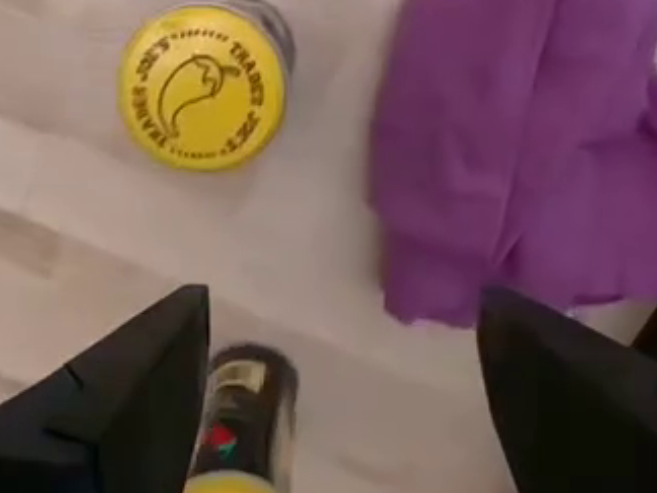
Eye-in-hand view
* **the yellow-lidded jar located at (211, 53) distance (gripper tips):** 10.0 cm
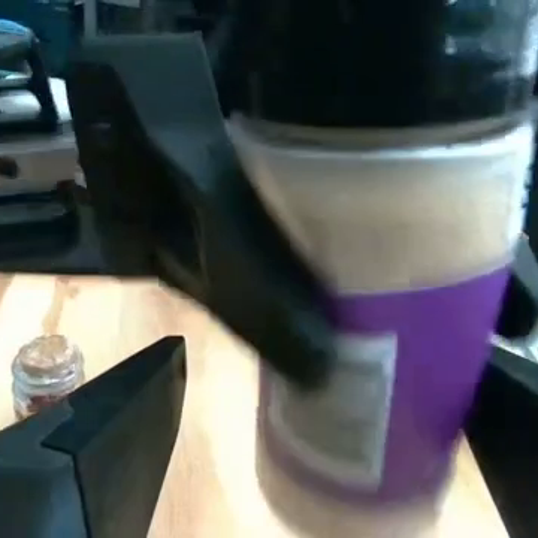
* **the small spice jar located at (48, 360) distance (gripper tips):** 20.8 cm
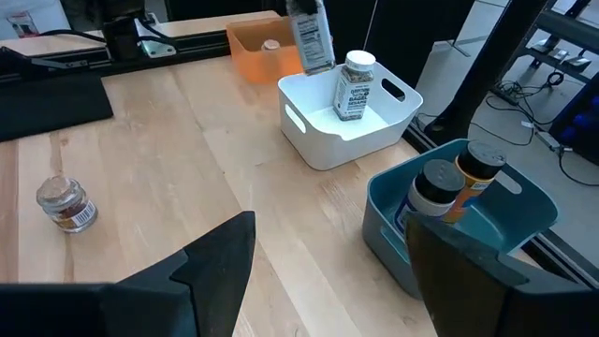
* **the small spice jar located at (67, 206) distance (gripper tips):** 32.5 cm
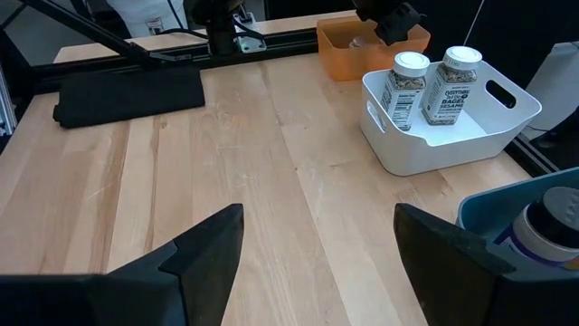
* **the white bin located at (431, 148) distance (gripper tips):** 29.2 cm
